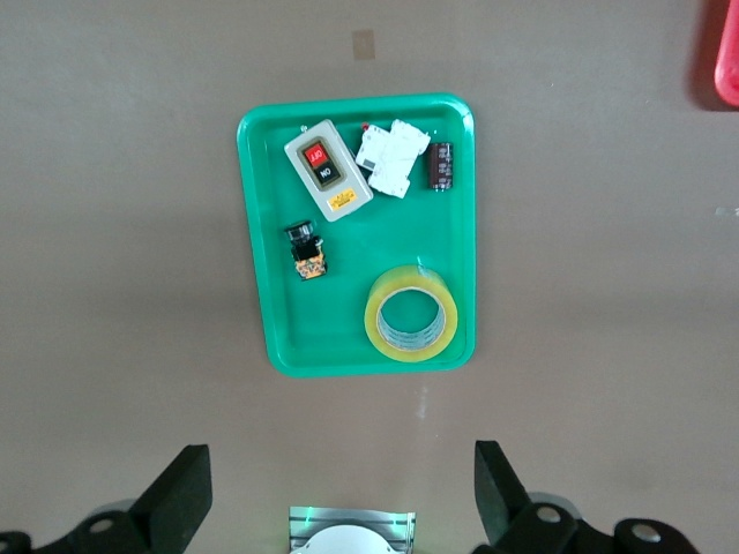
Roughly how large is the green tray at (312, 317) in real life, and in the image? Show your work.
True size ~ 32.9 cm
Endpoints: (352, 100), (371, 372)
Size in the image = sqrt((371 - 352)**2 + (372 - 100)**2) = 273 px
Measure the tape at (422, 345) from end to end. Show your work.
True size ~ 11.7 cm
Endpoints: (411, 266), (411, 361)
Size in the image = 361 - 266 = 95 px
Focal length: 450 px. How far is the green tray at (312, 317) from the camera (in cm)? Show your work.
Depth = focal length * true size / size in the image = 450 * 32.9 / 273 = 54.2 cm
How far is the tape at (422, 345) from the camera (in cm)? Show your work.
Depth = focal length * true size / size in the image = 450 * 11.7 / 95 = 55.4 cm
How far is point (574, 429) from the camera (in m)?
0.63
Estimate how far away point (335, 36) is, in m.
0.49
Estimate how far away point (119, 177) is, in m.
0.54
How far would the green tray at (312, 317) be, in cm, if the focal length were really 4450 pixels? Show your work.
Depth = focal length * true size / size in the image = 4450 * 32.9 / 273 = 536.3 cm
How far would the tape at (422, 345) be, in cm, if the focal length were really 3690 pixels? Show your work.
Depth = focal length * true size / size in the image = 3690 * 11.7 / 95 = 454.5 cm
